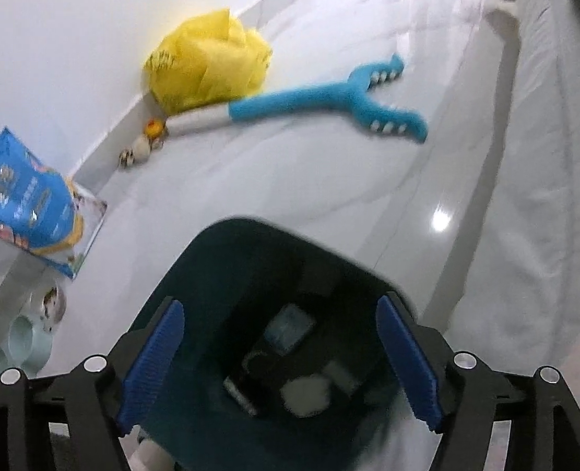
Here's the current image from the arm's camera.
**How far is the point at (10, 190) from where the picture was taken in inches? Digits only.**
18.5

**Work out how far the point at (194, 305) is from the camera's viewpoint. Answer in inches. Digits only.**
13.3

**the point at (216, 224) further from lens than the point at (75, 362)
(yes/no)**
no

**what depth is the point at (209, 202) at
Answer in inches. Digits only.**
26.2

